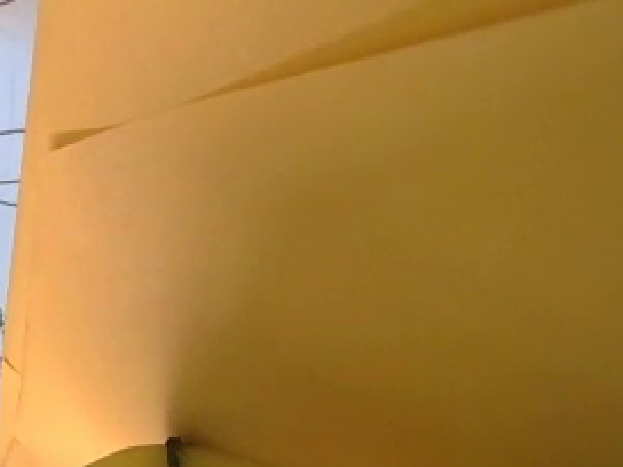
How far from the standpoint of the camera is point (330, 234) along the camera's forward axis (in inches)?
2.71

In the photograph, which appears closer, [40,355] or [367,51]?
[367,51]

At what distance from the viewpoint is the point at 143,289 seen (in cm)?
8.6

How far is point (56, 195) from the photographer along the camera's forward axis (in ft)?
0.291

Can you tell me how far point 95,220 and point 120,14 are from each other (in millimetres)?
23

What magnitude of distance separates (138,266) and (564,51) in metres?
0.047

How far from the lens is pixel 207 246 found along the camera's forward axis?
7.8cm

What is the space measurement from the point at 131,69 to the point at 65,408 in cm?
4.8

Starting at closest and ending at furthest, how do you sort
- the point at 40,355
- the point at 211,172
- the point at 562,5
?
1. the point at 562,5
2. the point at 211,172
3. the point at 40,355

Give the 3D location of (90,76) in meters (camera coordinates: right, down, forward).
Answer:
(-0.020, -0.014, 0.078)

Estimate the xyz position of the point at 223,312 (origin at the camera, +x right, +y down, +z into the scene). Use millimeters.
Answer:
(-8, 7, 80)

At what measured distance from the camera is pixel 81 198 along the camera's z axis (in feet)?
0.282

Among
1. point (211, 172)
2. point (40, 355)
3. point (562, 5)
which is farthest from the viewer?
point (40, 355)

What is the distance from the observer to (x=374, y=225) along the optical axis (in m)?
0.066

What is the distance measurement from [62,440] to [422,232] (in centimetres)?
6.4

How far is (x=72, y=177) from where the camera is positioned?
0.086 m

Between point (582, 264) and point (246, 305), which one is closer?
point (582, 264)

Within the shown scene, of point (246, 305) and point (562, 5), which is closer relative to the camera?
point (562, 5)

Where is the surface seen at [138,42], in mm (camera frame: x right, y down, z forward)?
(-14, -16, 72)

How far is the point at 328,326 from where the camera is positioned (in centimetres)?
7.3

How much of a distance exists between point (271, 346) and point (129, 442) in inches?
1.16

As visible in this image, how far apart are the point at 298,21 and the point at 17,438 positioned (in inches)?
3.10

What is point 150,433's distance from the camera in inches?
3.75
